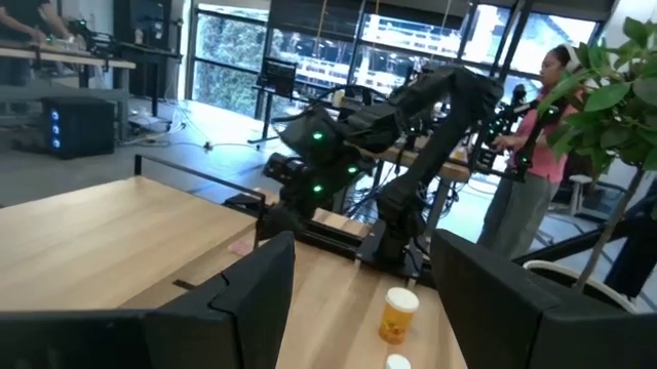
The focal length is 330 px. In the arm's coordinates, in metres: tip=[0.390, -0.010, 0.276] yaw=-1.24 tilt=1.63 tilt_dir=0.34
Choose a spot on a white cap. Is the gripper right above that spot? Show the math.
White cap: at (402, 298)
Spot straight below the gripper: below the picture
Error right in the picture ≈ 0.140 m
Error up in the picture ≈ 0.302 m
Picture right, in the arm's axes = (cos(yaw), sin(yaw)) = (cos(-1.24), sin(-1.24)) = (0.325, -0.946)
Picture up, in the arm's axes = (-sin(yaw), cos(yaw)) = (0.946, 0.325)
Move = error right × picture right + error up × picture up = 0.140 × (0.325, -0.946) + 0.302 × (0.946, 0.325) = (0.331, -0.034) m
Target = tip + move = (0.390, -0.010) + (0.331, -0.034) = (0.721, -0.044) m
Length of the move = √(0.331² + (-0.034)²) = 0.333 m
Lined up (within 0.02 m)? 0.333 ≥ 0.02, so no
